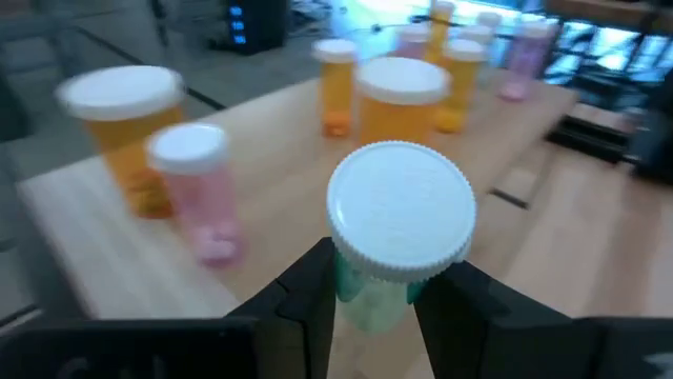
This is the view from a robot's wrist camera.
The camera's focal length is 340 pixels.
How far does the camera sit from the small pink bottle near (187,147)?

12.2 cm

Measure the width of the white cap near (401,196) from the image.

3.1 cm

